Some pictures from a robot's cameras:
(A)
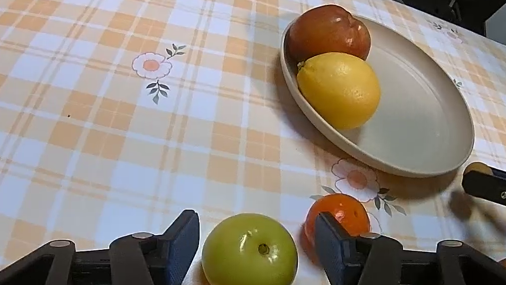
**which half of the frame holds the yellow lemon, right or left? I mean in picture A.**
right

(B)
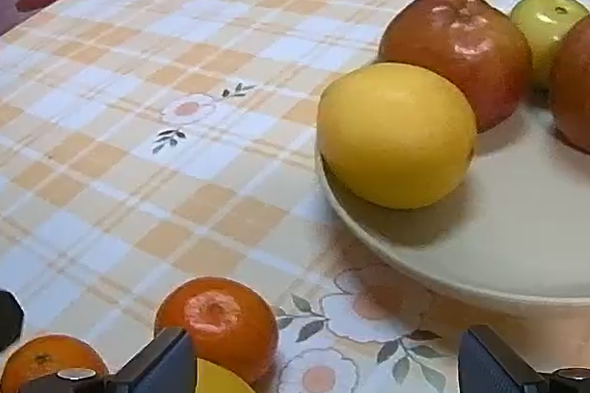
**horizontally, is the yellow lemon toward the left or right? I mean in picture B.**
right

